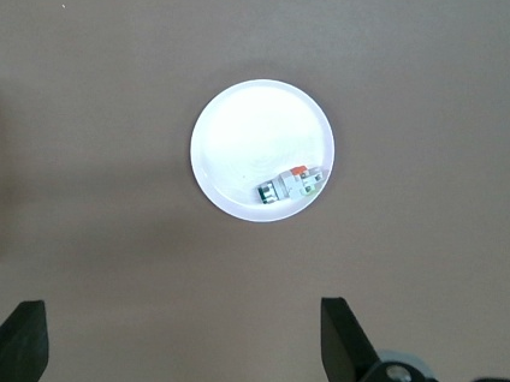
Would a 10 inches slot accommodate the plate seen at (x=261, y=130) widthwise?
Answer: yes
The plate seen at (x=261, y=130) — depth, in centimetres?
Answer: 61.0
